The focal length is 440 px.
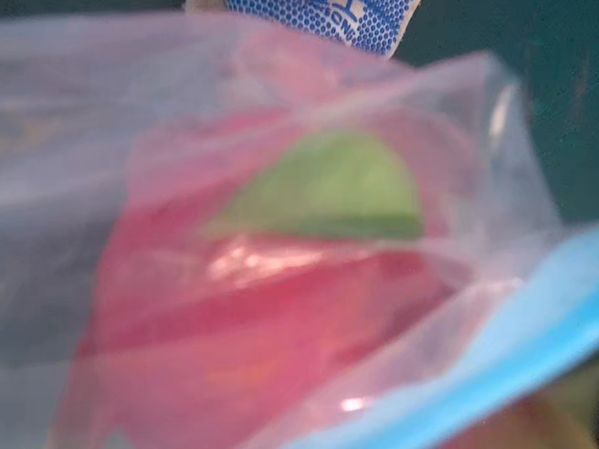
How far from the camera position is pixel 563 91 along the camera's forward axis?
36.3 centimetres

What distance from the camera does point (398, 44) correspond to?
1.115ft

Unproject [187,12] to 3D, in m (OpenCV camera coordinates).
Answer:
(-0.073, -0.129, 0.319)

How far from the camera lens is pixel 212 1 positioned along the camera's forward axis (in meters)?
0.32

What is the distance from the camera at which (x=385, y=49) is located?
0.32m

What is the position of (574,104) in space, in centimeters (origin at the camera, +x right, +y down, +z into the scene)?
(22.2, -8.8, 36.4)

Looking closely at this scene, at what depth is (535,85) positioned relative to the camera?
0.36 meters

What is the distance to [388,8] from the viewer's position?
0.32m

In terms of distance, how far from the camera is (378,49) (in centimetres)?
32.4

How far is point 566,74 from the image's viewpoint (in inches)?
14.34

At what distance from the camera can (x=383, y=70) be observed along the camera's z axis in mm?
337
